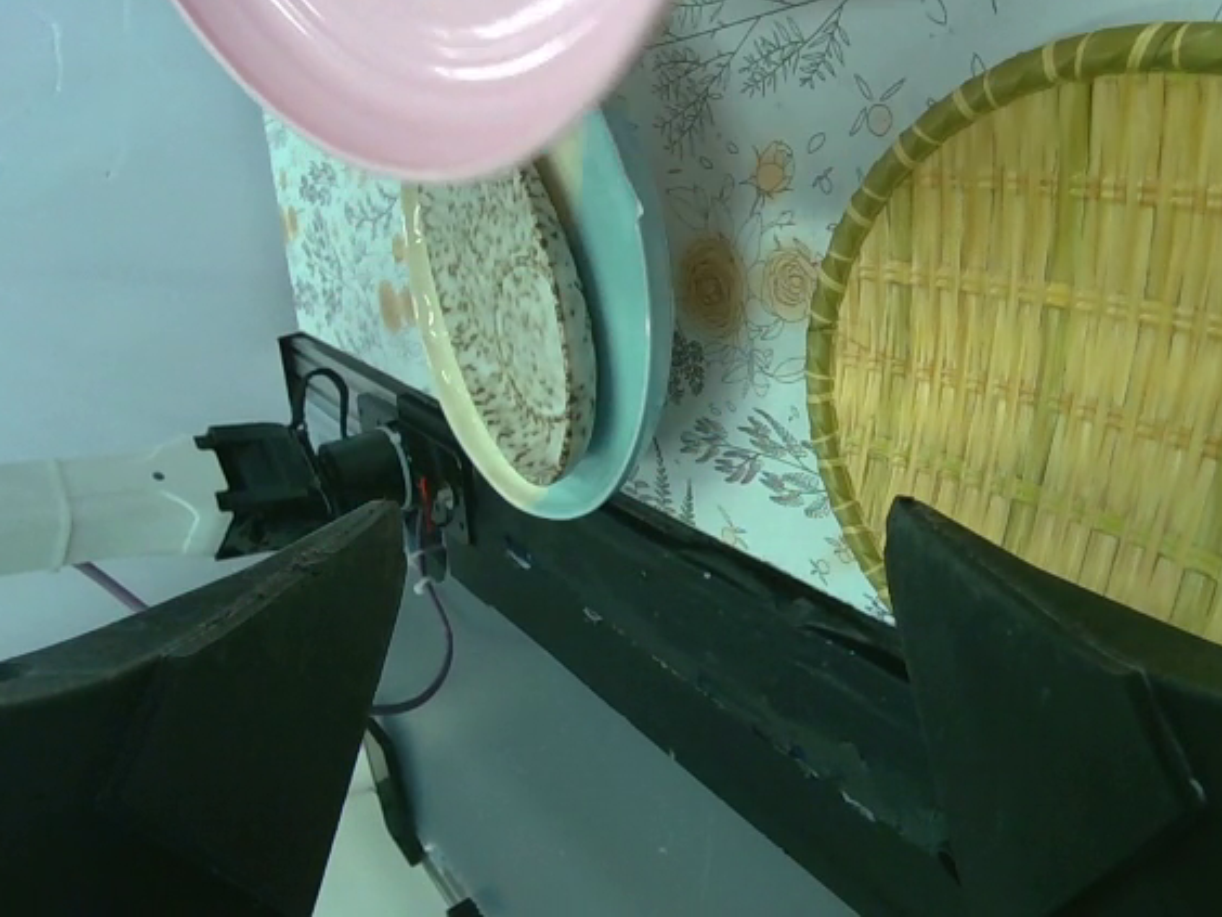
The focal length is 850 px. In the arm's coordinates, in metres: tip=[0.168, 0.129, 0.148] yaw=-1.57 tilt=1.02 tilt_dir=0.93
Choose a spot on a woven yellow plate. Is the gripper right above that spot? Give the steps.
Woven yellow plate: at (1077, 343)
Spot straight below the gripper: (1037, 382)
Error right in the image ≈ 0.009 m
Error up in the image ≈ 0.013 m
Image right, in the arm's axes = (cos(yaw), sin(yaw)) = (cos(-1.57), sin(-1.57)) = (0.001, -1.000)
Image up, in the arm's axes = (-sin(yaw), cos(yaw)) = (1.000, 0.001)
Move = error right × image right + error up × image up = 0.009 × (0.001, -1.000) + 0.013 × (1.000, 0.001) = (0.013, -0.009) m
Target = tip + move = (0.168, 0.129) + (0.013, -0.009) = (0.181, 0.120) m
Distance to move = √(0.013² + (-0.009)²) = 0.016 m
Lined up (within 0.02 m)? 0.016 < 0.02, so yes
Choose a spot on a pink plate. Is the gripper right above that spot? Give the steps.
Pink plate: at (427, 22)
Spot straight below the gripper: (1037, 382)
Error right in the image ≈ -0.088 m
Error up in the image ≈ 0.086 m
Image right, in the arm's axes = (cos(yaw), sin(yaw)) = (cos(-1.57), sin(-1.57)) = (0.001, -1.000)
Image up, in the arm's axes = (-sin(yaw), cos(yaw)) = (1.000, 0.001)
Move = error right × image right + error up × image up = -0.088 × (0.001, -1.000) + 0.086 × (1.000, 0.001) = (0.086, 0.088) m
Target = tip + move = (0.168, 0.129) + (0.086, 0.088) = (0.254, 0.217) m
Distance to move = √(0.086² + 0.088²) = 0.123 m
Lined up (within 0.02 m)? 0.123 ≥ 0.02, so no
